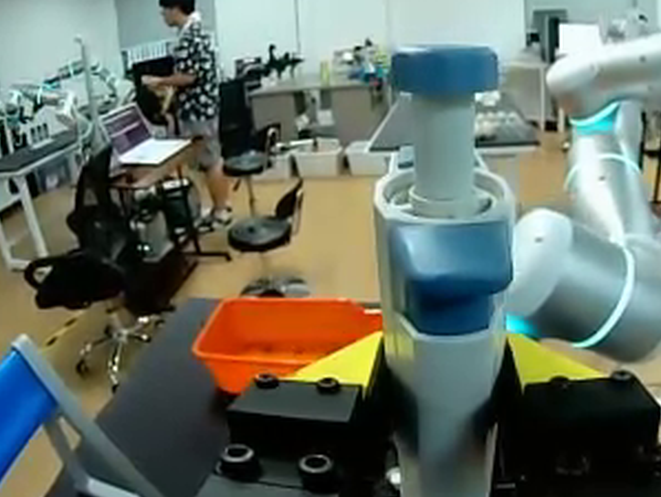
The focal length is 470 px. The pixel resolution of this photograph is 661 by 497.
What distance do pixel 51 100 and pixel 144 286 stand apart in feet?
4.010

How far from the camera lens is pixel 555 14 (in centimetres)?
424.9

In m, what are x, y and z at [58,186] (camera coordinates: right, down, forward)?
(-3.198, -0.533, 4.772)

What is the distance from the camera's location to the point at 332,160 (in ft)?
12.495

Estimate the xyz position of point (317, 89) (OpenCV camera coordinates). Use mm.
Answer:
(-143, -1360, 3909)

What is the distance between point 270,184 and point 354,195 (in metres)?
0.828

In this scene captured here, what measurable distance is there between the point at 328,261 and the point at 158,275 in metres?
1.021

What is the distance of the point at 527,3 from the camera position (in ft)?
14.227

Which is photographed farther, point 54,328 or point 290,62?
point 290,62

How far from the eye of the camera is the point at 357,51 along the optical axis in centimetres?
398.5

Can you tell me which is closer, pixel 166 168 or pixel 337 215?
pixel 166 168

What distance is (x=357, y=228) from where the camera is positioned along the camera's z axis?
3.016 metres

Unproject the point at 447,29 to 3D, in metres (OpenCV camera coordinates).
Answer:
(1.230, -2.388, 4.615)

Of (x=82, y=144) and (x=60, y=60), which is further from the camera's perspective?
(x=60, y=60)

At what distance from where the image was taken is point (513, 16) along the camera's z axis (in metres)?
4.412

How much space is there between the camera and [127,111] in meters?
2.309

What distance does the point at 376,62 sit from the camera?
382.7 centimetres

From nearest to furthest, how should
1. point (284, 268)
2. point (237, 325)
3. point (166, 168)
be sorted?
point (237, 325), point (166, 168), point (284, 268)

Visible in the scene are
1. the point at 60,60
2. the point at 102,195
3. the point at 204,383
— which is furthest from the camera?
the point at 60,60

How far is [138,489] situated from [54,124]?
3.674 metres

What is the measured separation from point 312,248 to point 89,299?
1454 mm

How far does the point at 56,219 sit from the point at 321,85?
9.098 feet

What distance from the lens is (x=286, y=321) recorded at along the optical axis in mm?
774
